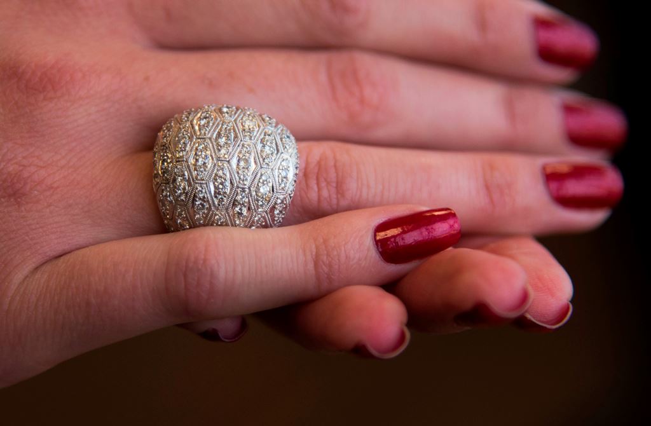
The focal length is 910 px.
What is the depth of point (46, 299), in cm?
14.5
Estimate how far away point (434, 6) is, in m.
0.19
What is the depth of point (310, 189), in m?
0.16
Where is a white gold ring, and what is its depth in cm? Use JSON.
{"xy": [224, 168], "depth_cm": 14.5}
